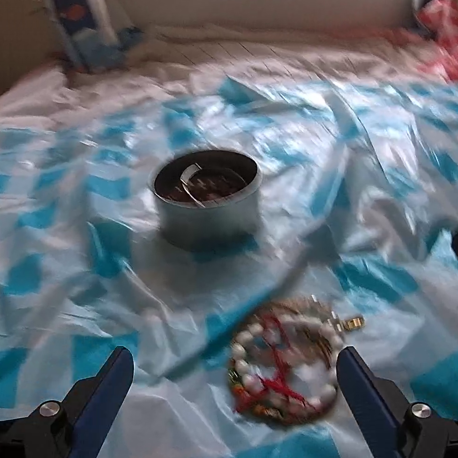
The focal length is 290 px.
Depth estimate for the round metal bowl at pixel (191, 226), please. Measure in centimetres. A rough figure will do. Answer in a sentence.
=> The z-distance from the camera to the round metal bowl at pixel (191, 226) is 23 centimetres.
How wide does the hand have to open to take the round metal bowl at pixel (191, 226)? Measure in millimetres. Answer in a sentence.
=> A grasp on the round metal bowl at pixel (191, 226) requires a jaw opening of about 84 millimetres.
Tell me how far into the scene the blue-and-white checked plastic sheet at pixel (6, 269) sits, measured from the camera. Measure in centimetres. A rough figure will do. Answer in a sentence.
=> The blue-and-white checked plastic sheet at pixel (6, 269) appears at a camera distance of 24 centimetres.
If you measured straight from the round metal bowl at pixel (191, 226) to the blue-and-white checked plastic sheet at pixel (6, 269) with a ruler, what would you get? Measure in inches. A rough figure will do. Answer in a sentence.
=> The vector from the round metal bowl at pixel (191, 226) to the blue-and-white checked plastic sheet at pixel (6, 269) has a length of 8 inches.
